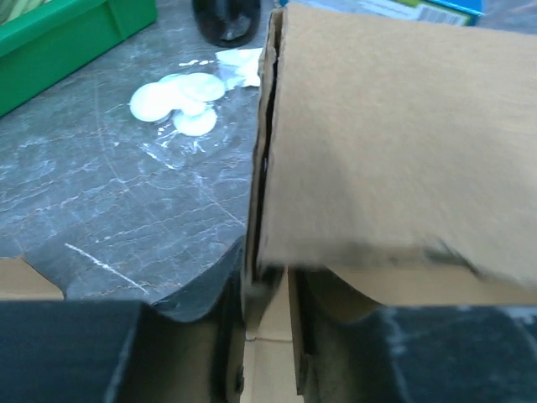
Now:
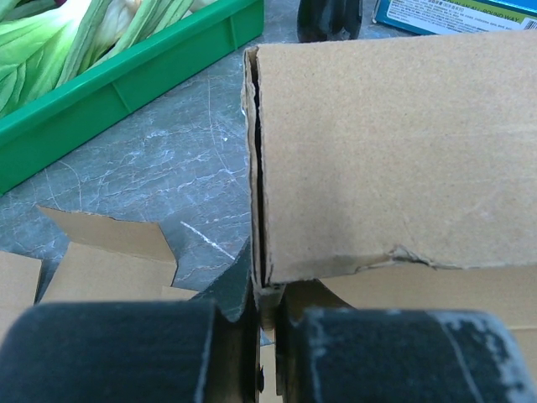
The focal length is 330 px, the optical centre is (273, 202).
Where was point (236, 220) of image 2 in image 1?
[130, 236]
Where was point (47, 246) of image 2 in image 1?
out of view
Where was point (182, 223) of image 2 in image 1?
[67, 246]
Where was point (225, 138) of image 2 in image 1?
[116, 143]
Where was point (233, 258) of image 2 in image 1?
[128, 279]
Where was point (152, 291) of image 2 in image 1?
hidden
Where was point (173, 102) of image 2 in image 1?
[52, 102]
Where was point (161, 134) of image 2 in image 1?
[38, 142]
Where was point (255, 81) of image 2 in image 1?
moved
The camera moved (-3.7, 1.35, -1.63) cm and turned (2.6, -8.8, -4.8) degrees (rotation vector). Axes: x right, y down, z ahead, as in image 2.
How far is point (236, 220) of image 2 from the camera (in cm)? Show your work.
In image 1: (130, 236)
Lens distortion: small
Corrected for the turn = (130, 236) rotated by (-2.6, 8.8, 4.8) degrees = (184, 240)
Shift in x = 184 - 236 = -52 px
Pixels from centre = 184 - 273 = -89 px
Depth = (focal length · move right - pixels from centre · move ahead) / shift = (330 · (-3.7) - (-89) · (-1.63)) / (-52) = (-1221 - 145.07) / (-52) = -1366.07 / (-52) = 26.3 cm
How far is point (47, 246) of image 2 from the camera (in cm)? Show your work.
In image 1: out of view, so can't triangulate
Estimated depth ≈ 25.4 cm
